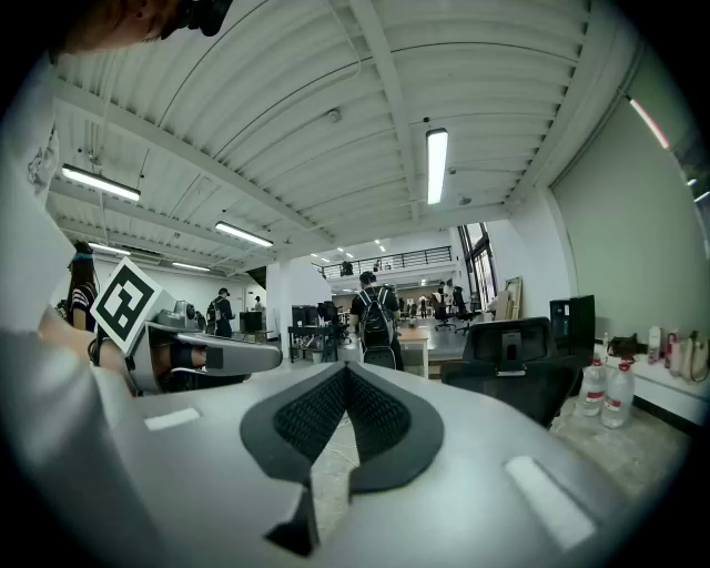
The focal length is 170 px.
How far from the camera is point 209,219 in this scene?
2.444m

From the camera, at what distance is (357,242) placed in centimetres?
372.6

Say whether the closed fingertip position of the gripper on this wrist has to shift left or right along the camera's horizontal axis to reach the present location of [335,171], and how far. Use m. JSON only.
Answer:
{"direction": "left", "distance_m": 0.189}

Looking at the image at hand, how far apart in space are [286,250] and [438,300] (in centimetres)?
487.7

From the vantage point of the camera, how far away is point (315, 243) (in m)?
4.021

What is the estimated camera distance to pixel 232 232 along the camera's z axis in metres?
2.460

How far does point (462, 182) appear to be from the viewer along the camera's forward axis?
2068mm

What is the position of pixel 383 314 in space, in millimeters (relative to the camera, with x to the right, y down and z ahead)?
(309, 327, 1575)

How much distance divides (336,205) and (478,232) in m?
5.119

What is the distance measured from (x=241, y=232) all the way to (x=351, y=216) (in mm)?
1932

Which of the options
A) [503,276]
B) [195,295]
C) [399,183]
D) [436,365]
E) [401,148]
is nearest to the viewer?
[401,148]

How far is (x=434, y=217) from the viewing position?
305.0 cm

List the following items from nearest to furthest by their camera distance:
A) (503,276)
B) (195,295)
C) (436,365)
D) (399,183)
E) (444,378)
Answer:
(444,378), (399,183), (436,365), (503,276), (195,295)

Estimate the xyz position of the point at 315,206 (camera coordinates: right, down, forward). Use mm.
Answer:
(-593, -1232, 2640)

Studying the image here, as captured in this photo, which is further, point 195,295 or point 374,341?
point 195,295

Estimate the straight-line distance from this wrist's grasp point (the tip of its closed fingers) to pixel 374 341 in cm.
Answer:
156.6

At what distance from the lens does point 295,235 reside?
12.046 feet

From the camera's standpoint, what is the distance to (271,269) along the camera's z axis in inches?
190.17

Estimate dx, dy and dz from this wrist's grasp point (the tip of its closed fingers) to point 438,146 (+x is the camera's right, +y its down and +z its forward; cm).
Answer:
(79.0, -124.8, 105.6)

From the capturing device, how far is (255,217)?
107.26 inches

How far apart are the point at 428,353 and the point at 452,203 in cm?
287.0

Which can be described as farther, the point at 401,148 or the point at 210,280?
the point at 210,280

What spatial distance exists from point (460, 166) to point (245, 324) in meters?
5.067

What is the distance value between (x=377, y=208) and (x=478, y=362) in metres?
2.756

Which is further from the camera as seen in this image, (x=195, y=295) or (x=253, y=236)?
(x=195, y=295)

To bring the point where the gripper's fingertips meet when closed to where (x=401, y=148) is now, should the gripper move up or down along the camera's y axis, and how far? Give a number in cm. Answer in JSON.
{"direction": "up", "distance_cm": 148.8}

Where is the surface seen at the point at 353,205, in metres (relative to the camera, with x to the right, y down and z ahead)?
(0.037, -1.263, 2.689)
